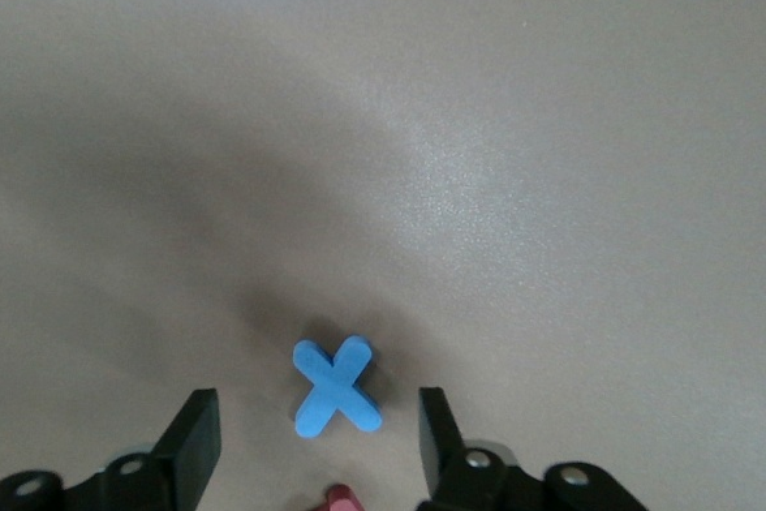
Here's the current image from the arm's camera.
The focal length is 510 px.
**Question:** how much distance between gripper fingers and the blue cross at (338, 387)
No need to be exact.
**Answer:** 1 cm

